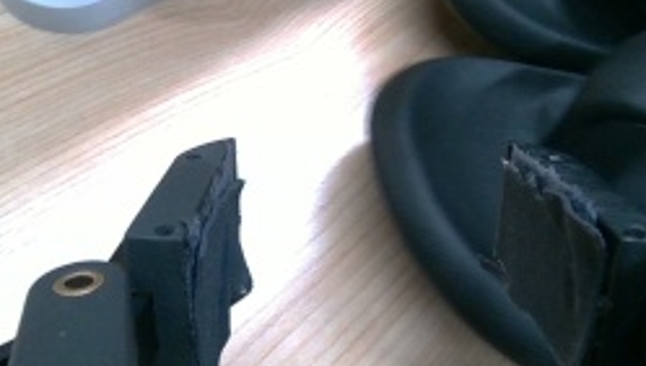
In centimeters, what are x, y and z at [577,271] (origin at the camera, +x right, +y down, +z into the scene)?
(3.6, 1.3, 8.1)

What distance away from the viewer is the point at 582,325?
0.079 metres

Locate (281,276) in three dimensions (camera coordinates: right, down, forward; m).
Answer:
(-0.013, 0.028, 0.169)

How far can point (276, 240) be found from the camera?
174 mm

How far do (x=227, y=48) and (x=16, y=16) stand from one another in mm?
69

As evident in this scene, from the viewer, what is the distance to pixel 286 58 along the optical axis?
20.5 cm

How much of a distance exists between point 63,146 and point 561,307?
0.472 ft

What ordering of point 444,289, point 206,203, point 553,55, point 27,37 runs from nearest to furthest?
point 206,203, point 444,289, point 27,37, point 553,55

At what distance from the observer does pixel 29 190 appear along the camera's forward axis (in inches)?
6.27

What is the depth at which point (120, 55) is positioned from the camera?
18.7cm

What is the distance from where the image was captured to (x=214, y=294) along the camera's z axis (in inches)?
3.44

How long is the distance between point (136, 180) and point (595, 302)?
0.436 feet

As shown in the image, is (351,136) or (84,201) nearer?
(84,201)

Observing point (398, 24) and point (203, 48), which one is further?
point (398, 24)

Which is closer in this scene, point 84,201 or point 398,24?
point 84,201

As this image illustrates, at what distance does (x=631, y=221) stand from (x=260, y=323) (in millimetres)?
110

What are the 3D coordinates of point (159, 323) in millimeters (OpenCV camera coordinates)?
(-22, 19, 75)

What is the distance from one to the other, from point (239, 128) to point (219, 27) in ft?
0.139

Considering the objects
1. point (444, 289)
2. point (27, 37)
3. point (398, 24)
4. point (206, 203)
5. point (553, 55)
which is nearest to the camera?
point (206, 203)

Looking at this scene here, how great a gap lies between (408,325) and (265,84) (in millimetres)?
94

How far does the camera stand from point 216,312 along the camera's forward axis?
0.292 feet

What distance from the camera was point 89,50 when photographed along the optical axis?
0.605 ft

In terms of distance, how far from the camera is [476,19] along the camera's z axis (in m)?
0.211
